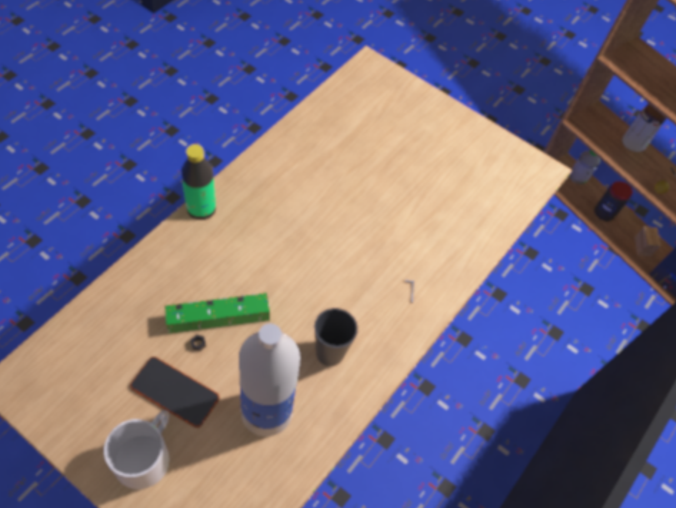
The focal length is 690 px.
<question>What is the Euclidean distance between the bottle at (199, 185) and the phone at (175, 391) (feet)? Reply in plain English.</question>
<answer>distance from the bottle at (199, 185) to the phone at (175, 391) is roughly 1.2 ft</answer>
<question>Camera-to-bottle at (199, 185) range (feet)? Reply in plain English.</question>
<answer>Relative to the camera, the bottle at (199, 185) sits at a depth of 4.2 ft.</answer>
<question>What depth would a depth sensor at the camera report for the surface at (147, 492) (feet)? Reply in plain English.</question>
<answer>The depth of the surface at (147, 492) is 3.6 ft.</answer>
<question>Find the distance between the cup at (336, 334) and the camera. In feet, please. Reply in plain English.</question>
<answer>In this image, the depth of the cup at (336, 334) is roughly 4.1 ft.</answer>
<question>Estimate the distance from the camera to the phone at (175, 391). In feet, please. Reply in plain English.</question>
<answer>The distance from the camera to the phone at (175, 391) is 3.8 ft.</answer>
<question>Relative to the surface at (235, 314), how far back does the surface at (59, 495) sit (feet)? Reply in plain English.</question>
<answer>The extra depth of the surface at (59, 495) over the surface at (235, 314) is 1.7 ft.</answer>
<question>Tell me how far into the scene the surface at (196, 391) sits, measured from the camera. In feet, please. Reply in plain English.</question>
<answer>The z-distance from the camera to the surface at (196, 391) is 3.9 ft.</answer>
